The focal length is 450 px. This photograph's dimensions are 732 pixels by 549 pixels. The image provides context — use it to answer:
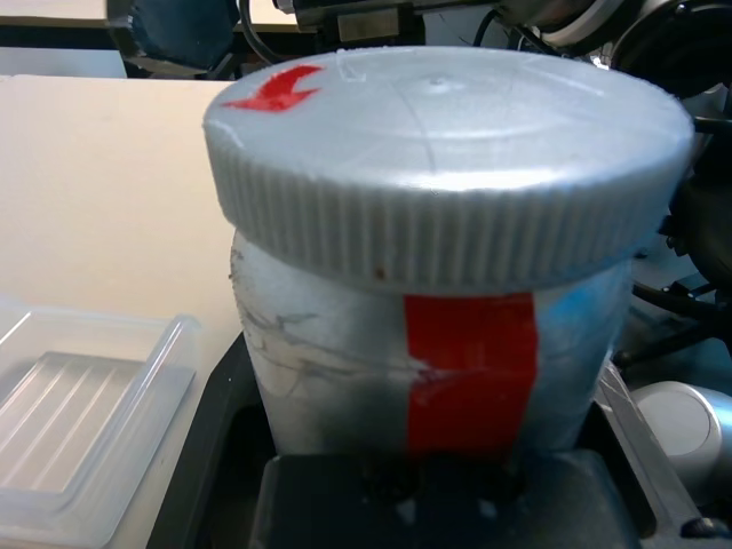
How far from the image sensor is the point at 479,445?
0.211ft

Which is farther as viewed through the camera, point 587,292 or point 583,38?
point 583,38

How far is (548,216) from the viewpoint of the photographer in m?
0.047

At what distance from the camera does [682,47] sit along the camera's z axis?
250mm

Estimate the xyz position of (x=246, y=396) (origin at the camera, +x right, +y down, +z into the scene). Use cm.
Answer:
(-2.3, 2.2, 8.5)

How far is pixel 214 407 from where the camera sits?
3.28 inches

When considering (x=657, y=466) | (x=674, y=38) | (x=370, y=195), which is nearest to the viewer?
(x=370, y=195)

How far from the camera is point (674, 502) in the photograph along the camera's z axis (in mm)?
67

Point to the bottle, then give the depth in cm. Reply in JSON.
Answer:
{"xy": [379, 379], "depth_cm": 6.0}

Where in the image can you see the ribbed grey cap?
(435, 137)

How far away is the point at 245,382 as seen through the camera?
3.43 inches

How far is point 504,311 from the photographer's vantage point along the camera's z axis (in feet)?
0.181

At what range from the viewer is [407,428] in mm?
63

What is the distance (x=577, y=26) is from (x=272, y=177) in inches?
11.06

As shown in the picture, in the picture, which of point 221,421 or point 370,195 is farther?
point 221,421

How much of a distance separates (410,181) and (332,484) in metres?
0.043

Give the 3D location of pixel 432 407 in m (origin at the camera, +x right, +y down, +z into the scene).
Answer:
(0.009, 0.018, 0.061)

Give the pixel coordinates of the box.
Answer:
(174, 343)

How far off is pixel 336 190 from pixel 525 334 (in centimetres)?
3.0

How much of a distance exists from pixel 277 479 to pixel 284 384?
0.044 feet
